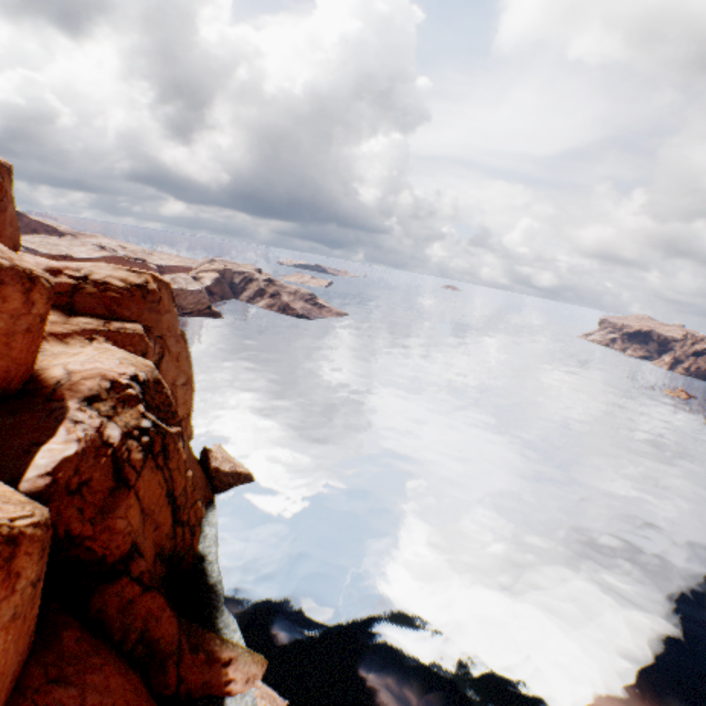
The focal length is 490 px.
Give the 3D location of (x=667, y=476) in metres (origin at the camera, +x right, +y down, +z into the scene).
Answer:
(48.54, 18.92, 74.38)

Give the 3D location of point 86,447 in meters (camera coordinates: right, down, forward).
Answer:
(-14.24, 4.99, 27.43)

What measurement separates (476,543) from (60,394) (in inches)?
1526

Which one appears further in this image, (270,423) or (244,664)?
(270,423)

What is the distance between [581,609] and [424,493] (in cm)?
1949

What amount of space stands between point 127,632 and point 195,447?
32.0 metres

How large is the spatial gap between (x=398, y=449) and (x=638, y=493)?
110 ft

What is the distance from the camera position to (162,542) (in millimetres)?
34216

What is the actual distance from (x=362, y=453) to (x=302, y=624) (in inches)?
1159

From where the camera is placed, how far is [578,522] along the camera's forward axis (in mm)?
56352

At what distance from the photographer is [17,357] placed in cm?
2982

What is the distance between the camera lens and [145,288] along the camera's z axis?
51.3m

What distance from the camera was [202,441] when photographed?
60.8m

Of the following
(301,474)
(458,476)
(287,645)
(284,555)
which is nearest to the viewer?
(287,645)

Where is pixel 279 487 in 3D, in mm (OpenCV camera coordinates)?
(-7594, 14101, 53476)

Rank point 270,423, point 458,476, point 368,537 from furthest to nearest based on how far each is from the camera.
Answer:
point 270,423 → point 458,476 → point 368,537

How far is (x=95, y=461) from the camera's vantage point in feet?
92.4

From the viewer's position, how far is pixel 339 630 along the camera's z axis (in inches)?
1426

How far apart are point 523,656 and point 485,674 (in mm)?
3874

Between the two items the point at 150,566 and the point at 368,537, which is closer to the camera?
the point at 150,566

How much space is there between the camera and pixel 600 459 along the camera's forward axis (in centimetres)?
7645

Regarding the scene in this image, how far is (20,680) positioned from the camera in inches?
878

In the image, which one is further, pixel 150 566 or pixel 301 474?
pixel 301 474
